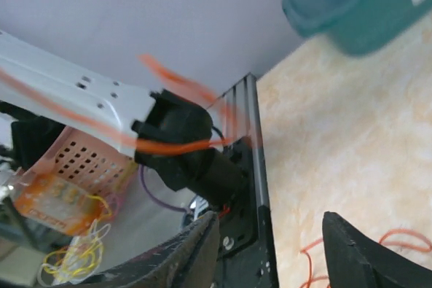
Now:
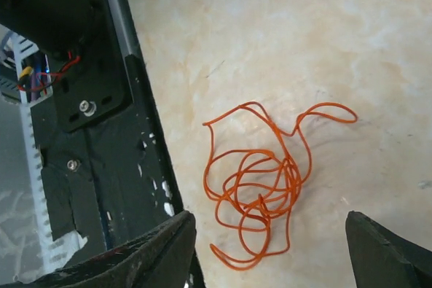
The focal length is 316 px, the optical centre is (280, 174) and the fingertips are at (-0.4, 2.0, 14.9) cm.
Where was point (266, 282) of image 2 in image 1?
out of view
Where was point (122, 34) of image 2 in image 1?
[258, 190]
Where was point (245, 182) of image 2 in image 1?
out of view
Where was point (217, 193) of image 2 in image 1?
out of view
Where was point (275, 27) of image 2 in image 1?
[365, 176]
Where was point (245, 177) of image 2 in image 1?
out of view
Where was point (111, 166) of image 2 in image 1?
out of view
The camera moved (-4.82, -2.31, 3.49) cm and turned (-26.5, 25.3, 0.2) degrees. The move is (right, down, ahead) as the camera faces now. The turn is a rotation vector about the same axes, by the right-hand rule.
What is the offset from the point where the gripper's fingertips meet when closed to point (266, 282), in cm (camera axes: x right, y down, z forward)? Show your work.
In image 1: out of view, so can't triangulate
Depth ≈ 21.5 cm
Right of the camera = (x − centre x) × depth / focal length = (266 − 280) × 21.5 / 316 = -1.0 cm
Down from the camera = (y − centre y) × depth / focal length = (282 − 174) × 21.5 / 316 = 7.3 cm
From the fingertips = (right, down, depth) − fingertips = (-1.0, 7.3, 21.5) − (-0.4, 2.0, 14.9) = (-0.6, 5.3, 6.6) cm
Would closing now pinch that exact spot? no
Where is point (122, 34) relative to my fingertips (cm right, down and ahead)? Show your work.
In image 1: (258, 190)
Lens distortion: small, but the point shifts too little to triangulate reliably
Depth ≈ 28.6 cm
Right of the camera ≈ -14.5 cm
Down from the camera ≈ -12.8 cm
From the fingertips = (right, down, depth) − fingertips = (-14.5, -12.8, 28.6) − (-0.4, 2.0, 14.9) = (-14.1, -14.8, 13.7) cm
Would closing now pinch that exact spot? no
